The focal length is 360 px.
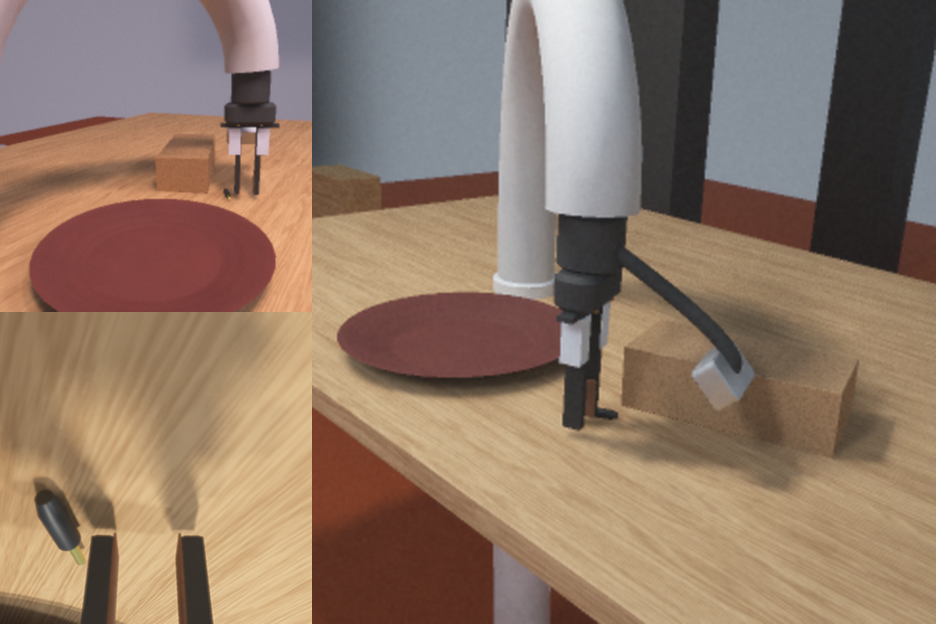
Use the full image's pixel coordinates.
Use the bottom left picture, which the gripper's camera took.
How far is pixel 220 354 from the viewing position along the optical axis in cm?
8.2

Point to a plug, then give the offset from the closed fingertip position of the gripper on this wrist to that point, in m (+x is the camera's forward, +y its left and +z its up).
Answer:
(59,524), offset (-0.011, 0.029, 0.010)

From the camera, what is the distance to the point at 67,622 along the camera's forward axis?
0.220 m

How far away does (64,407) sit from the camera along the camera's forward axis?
94mm

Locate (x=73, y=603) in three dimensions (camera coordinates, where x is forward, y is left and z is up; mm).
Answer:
(197, 45, -74)

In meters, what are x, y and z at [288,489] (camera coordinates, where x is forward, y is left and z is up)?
(0.120, -0.043, -0.007)

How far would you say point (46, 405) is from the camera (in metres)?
0.093

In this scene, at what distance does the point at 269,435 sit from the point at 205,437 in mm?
18

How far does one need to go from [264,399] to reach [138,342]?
1.38 inches

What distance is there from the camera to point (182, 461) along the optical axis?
0.360 ft

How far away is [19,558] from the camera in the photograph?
0.157 metres

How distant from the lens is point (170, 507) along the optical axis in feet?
0.419

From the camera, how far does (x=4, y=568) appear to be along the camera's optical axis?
0.164 m
